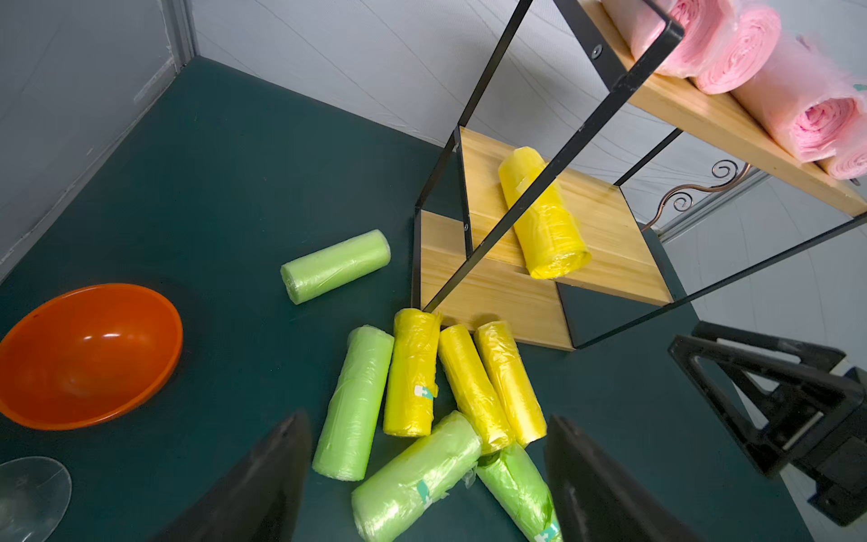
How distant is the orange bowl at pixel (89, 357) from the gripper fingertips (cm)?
approx. 35.0 centimetres
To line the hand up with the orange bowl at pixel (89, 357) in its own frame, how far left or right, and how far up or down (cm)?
left: 30.2 centimetres and down: 10.3 centimetres
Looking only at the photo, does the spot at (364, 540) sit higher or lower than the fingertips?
lower
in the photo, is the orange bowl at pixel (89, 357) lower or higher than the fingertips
higher
